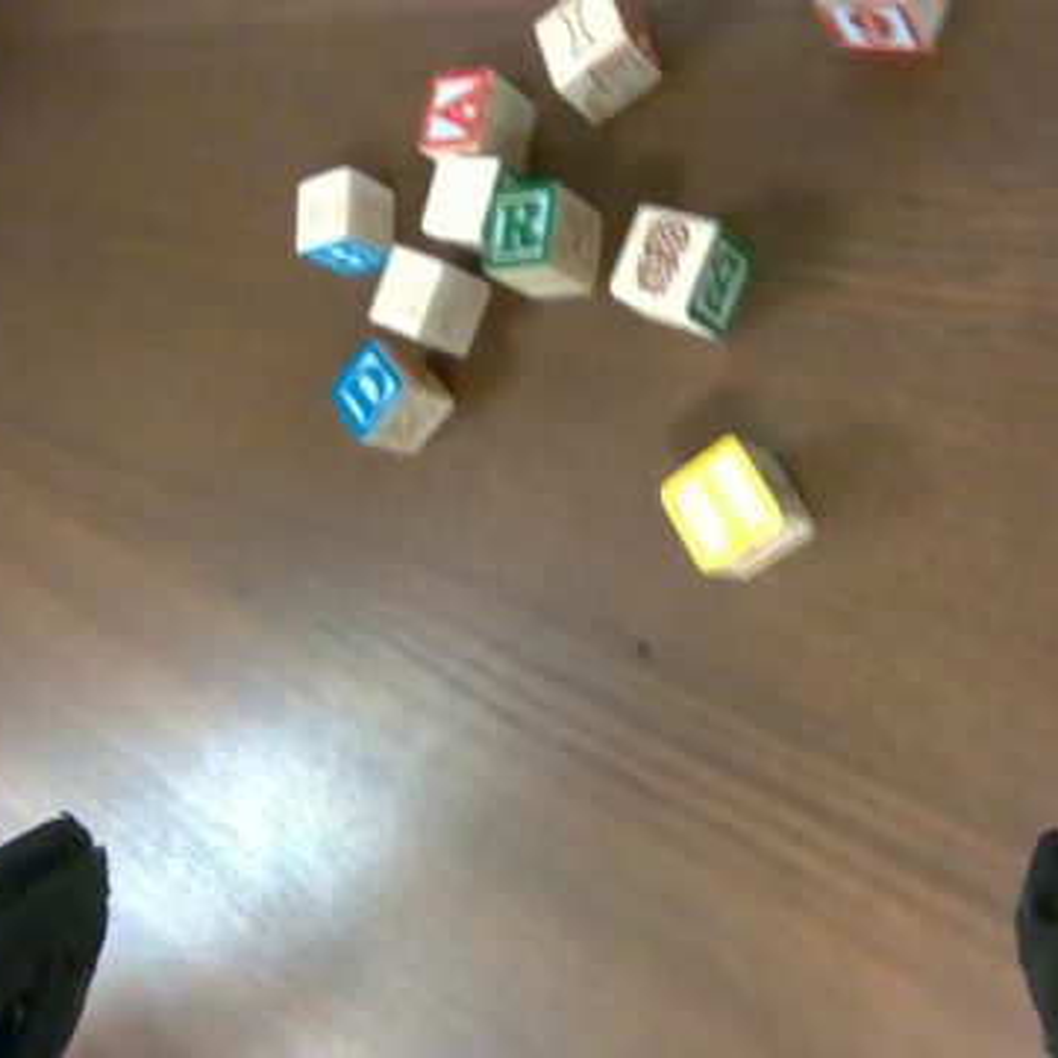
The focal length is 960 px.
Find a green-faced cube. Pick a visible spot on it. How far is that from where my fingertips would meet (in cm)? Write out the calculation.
Where the fingertips would meet: pixel (556, 876), depth ≈ 9.5 cm
Green-faced cube: pixel (545, 221), depth ≈ 33.3 cm
Ahead = object depth - fingertip depth = 33.3 - 9.5 = 23.8 cm
Right of the fingertips ≈ -0.5 cm
Down from the fingertips ≈ -14.1 cm
Distance = √(ahead² + right² + down²) = √(23.8² + (-0.5)² + (-14.1)²) = 27.7 cm
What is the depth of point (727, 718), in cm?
31.1
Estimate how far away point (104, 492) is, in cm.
51.5
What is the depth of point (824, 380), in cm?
30.6
